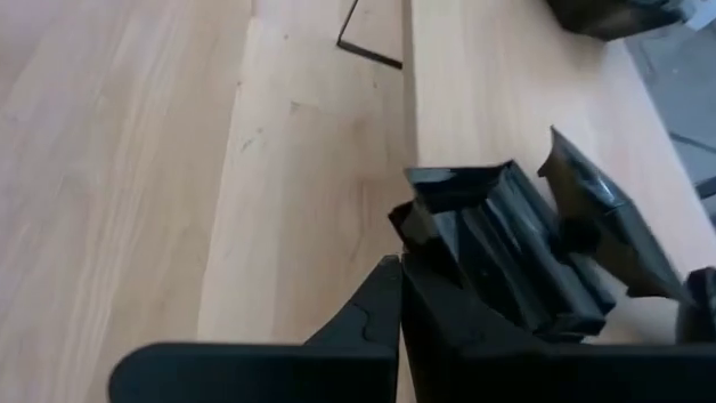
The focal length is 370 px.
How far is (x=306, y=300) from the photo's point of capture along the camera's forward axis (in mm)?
256

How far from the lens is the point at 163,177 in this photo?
0.261 meters

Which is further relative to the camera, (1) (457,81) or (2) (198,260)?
(2) (198,260)

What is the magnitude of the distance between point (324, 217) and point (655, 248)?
21.1 cm

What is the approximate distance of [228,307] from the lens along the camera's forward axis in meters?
0.236

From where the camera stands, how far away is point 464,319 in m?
0.066

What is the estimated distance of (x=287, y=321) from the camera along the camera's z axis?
246 mm

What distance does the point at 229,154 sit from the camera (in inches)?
11.34

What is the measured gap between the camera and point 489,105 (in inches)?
7.33

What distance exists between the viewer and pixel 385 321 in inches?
2.58

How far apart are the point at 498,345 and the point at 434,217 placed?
0.055 m

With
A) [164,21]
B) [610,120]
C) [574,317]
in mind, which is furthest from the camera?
[164,21]

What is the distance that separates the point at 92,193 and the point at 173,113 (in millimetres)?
85

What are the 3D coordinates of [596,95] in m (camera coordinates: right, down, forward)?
(0.154, -0.068, 0.234)

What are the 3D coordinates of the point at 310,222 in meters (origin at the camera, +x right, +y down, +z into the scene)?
(-0.037, 0.016, 0.287)

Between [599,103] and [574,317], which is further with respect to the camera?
[599,103]

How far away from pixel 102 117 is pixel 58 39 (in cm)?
7.8

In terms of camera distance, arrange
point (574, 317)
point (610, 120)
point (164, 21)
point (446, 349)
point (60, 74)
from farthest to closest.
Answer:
point (164, 21) → point (60, 74) → point (610, 120) → point (574, 317) → point (446, 349)

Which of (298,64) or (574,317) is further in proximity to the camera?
(298,64)

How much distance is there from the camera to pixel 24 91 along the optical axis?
254 mm

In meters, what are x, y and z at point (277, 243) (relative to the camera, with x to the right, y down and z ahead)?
(-0.059, 0.031, 0.268)

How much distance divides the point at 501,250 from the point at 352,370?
8.6 cm

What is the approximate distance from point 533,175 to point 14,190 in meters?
0.296
